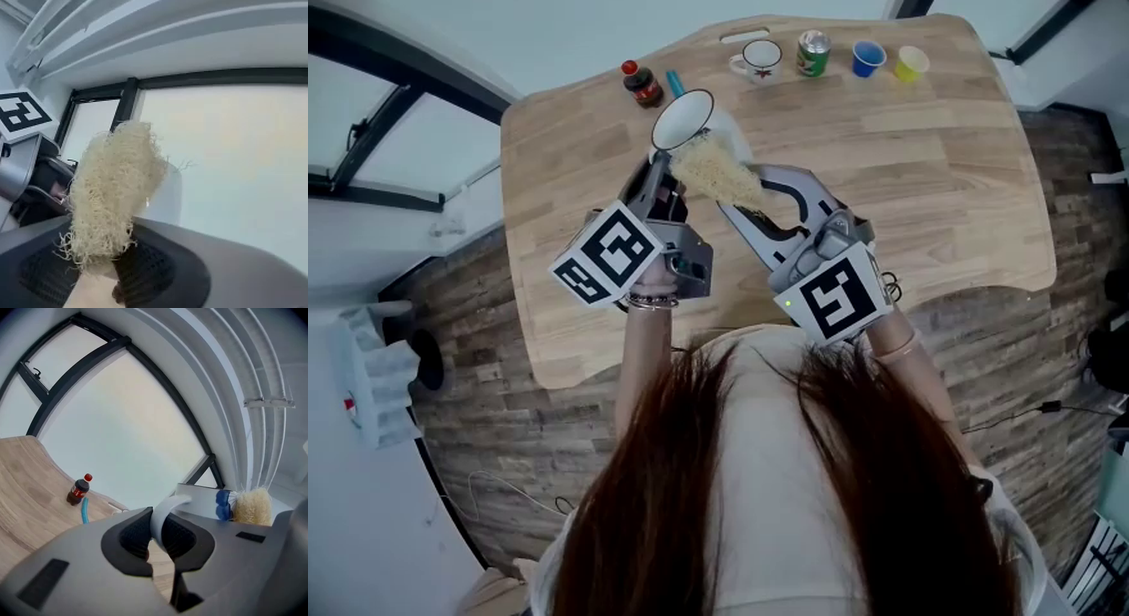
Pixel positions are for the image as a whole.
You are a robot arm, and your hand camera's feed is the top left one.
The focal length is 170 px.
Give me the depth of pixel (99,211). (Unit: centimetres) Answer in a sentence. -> The distance between the lens and pixel (99,211) is 8.9 cm.
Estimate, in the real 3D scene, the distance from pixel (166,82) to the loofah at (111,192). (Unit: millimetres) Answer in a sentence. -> Measured in 3D, the distance from pixel (166,82) to the loofah at (111,192) is 1170 mm.
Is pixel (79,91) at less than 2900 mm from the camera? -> yes
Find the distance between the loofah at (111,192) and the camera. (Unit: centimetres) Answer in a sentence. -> From the viewpoint of this photo, the loofah at (111,192) is 9.4 cm away.
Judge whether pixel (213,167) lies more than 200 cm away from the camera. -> no
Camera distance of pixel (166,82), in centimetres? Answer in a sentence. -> Pixel (166,82) appears at a camera distance of 113.6 cm.
